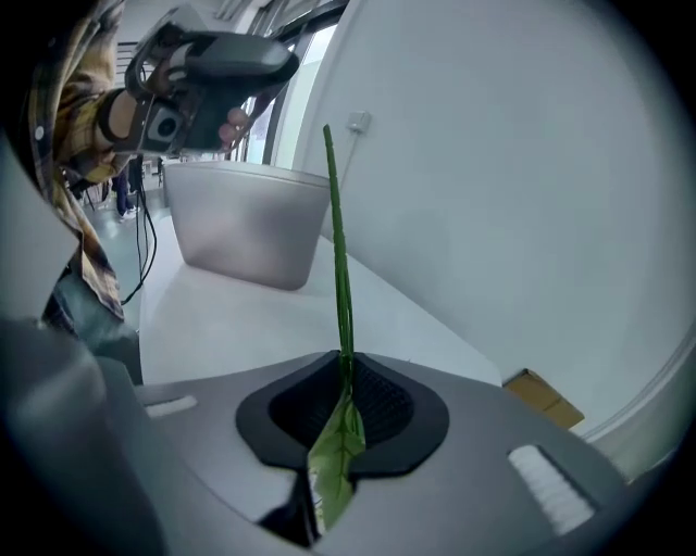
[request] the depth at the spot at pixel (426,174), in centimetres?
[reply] 48.3 cm
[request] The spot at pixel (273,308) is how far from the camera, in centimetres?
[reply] 32.8 cm
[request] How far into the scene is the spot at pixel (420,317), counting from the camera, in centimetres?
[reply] 45.5 cm
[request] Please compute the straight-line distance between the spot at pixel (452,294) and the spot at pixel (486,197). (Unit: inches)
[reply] 14.1 in
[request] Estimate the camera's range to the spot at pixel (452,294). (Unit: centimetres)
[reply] 54.8 cm
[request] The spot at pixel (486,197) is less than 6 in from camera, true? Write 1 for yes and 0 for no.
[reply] 0
